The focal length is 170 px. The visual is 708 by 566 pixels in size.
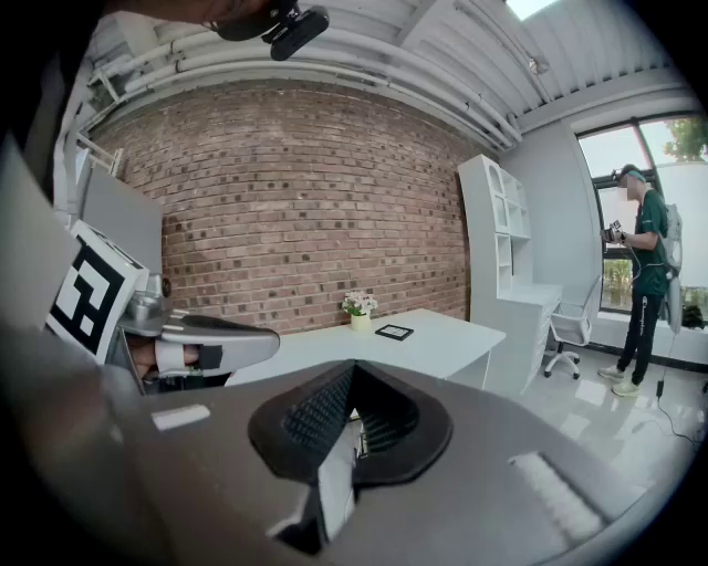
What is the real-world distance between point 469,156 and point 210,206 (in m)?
2.272

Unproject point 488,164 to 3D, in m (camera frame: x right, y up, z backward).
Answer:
(1.053, 0.920, -0.963)

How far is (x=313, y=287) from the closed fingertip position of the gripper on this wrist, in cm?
81.6

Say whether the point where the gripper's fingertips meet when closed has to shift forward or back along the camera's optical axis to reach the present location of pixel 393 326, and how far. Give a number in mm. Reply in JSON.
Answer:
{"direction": "forward", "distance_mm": 708}

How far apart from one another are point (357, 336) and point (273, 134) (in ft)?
4.053

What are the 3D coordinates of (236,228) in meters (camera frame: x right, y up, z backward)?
(-0.619, 0.263, -0.732)

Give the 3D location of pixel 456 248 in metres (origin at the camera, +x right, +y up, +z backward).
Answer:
(0.832, 0.260, -1.259)

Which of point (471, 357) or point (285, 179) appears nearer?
point (471, 357)

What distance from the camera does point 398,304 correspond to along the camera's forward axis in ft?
3.558

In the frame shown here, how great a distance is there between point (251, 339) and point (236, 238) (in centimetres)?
85.9

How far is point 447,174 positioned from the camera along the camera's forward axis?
1.204 metres

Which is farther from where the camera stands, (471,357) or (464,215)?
(464,215)

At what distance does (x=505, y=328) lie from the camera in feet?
3.196

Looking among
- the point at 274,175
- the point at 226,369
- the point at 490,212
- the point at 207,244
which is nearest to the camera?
the point at 226,369

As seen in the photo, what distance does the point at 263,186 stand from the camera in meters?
0.761

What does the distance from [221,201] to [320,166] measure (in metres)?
0.581

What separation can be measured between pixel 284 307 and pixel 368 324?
453 mm

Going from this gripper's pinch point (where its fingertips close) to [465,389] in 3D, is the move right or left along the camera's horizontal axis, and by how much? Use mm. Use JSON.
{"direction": "right", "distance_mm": 58}

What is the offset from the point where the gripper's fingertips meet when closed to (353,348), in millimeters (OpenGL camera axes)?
(-5, -231, -543)

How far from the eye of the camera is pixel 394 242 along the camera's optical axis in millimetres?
1046

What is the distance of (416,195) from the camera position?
43.03 inches

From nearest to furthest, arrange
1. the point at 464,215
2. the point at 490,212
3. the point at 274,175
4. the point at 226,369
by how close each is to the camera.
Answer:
1. the point at 226,369
2. the point at 274,175
3. the point at 490,212
4. the point at 464,215

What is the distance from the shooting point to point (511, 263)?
113.9 cm

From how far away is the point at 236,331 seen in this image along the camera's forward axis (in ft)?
0.361

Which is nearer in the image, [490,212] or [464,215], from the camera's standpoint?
[490,212]

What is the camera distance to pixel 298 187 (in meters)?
0.824

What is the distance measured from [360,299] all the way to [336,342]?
0.250m
